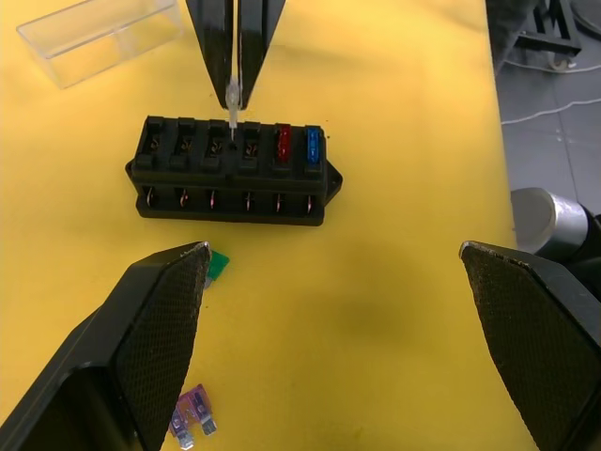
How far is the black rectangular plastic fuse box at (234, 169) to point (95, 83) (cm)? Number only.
13.3
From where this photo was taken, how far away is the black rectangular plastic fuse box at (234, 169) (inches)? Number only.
6.7
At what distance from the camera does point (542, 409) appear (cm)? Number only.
6.9
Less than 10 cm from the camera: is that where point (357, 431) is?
nope
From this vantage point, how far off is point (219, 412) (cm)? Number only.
14.6
